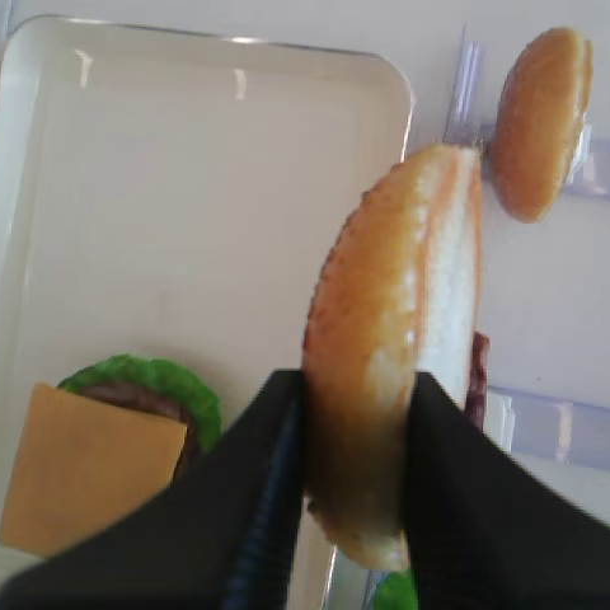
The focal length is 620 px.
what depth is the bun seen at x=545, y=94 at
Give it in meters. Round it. 0.26m.
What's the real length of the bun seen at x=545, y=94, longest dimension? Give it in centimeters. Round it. Approximately 9cm.
